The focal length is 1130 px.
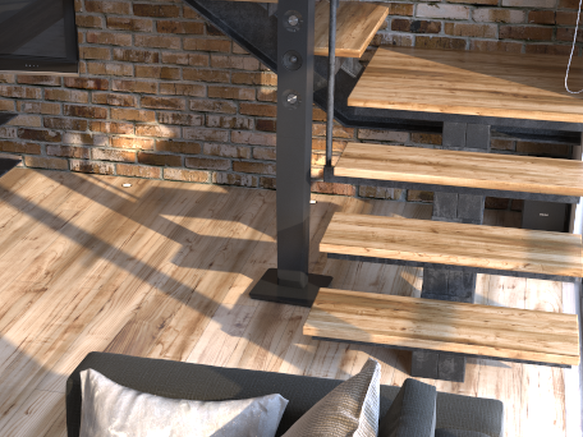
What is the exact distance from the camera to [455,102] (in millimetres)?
4181

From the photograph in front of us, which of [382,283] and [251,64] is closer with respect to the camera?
[382,283]

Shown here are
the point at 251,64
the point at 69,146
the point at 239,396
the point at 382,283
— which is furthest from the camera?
the point at 69,146

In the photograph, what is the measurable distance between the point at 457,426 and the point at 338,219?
5.62 ft

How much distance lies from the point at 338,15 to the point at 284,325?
54.1 inches

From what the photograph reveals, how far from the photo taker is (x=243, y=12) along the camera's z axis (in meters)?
4.63

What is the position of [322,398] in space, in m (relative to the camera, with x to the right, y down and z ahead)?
(0.07, 0.40, 2.53)

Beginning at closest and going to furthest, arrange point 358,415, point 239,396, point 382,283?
point 358,415 → point 239,396 → point 382,283

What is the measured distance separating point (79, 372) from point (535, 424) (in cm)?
158

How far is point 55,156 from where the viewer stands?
5575 mm

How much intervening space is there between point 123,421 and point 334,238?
1.60m

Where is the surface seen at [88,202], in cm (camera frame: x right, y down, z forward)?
(-93, -7, 522)

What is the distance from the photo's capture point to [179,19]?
5185mm

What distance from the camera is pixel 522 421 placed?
354 cm

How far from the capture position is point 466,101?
13.8ft

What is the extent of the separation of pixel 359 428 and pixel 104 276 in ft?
7.94

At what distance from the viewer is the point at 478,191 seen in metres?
4.05

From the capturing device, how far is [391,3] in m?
4.96

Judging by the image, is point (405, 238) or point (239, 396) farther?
point (405, 238)

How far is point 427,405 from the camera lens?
2317mm

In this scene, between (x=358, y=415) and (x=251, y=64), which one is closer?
(x=358, y=415)

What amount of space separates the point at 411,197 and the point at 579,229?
103 cm

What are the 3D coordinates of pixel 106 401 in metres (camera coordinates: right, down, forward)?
(-0.41, 0.40, 2.49)
